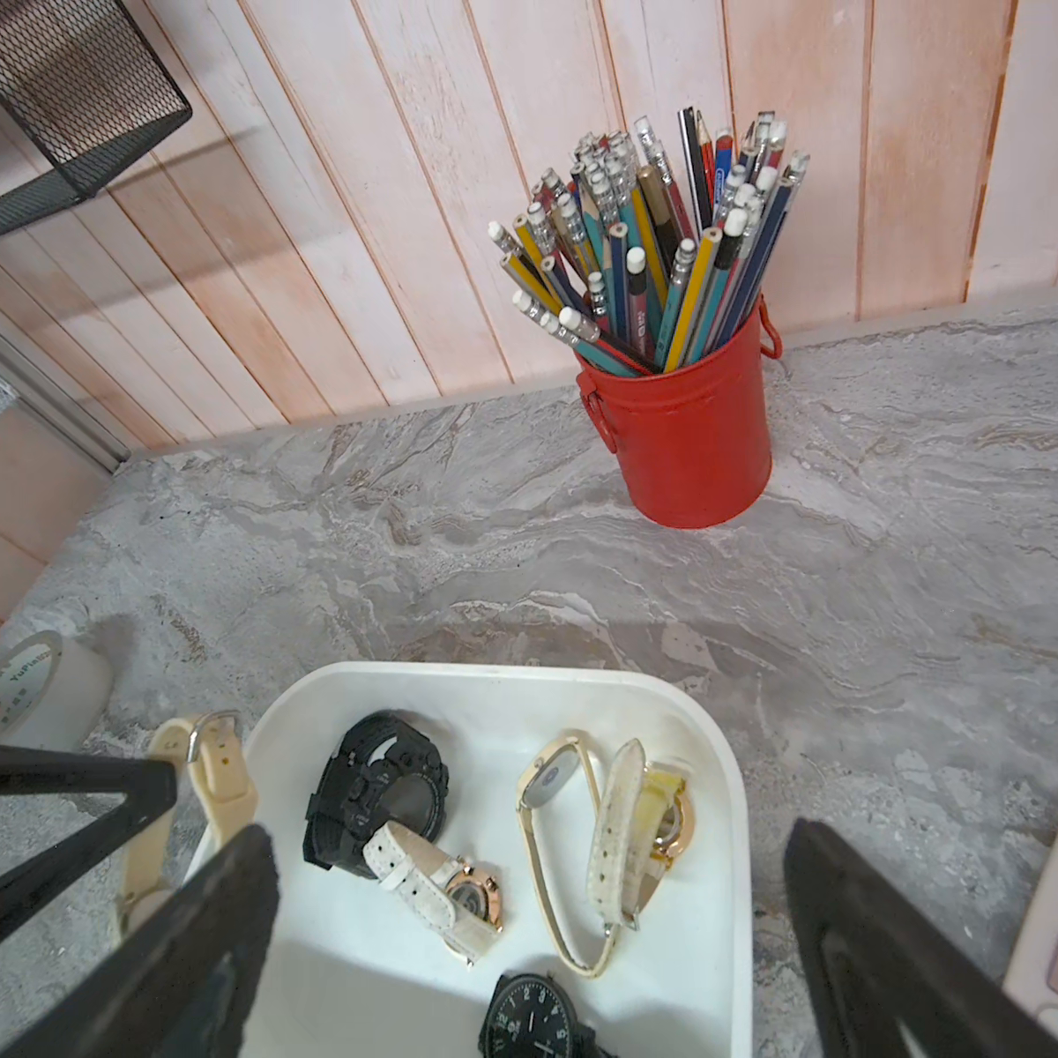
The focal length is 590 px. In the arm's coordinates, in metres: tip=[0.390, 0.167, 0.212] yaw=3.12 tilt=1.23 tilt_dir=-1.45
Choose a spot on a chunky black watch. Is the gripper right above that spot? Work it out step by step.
Chunky black watch: pixel (387, 777)
Spot straight below the gripper: (726, 1002)
Error right in the image ≈ -0.138 m
Error up in the image ≈ 0.082 m
Image right, in the arm's axes = (cos(yaw), sin(yaw)) = (cos(3.12), sin(3.12)) = (-1.000, 0.022)
Image up, in the arm's axes = (-sin(yaw), cos(yaw)) = (-0.022, -1.000)
Move = error right × image right + error up × image up = -0.138 × (-1.000, 0.022) + 0.082 × (-0.022, -1.000) = (0.136, -0.085) m
New position = tip + move = (0.390, 0.167) + (0.136, -0.085) = (0.526, 0.082) m
Length of the move = √(0.136² + (-0.085)²) = 0.160 m
Lined up (within 0.02 m)? 0.160 ≥ 0.02, so no
